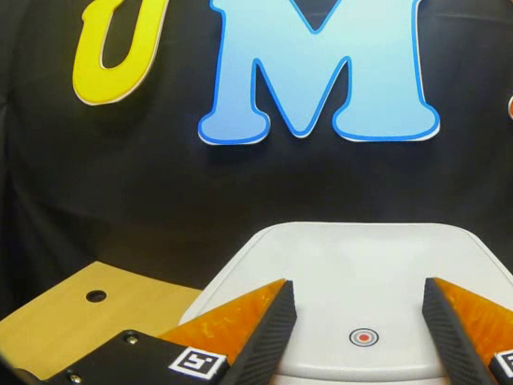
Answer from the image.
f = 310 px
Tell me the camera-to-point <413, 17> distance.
Somewhere near 0.306 meters.
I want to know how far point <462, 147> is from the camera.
Approximately 0.352 meters.
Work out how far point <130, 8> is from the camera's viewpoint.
It's 0.464 meters away.
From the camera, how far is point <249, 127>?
Point <249, 127> sits about 0.423 meters away.
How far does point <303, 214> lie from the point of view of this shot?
Estimated at 0.456 meters.
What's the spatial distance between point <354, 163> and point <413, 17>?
It comes to 0.262 meters.
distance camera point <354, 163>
0.403 meters or so.
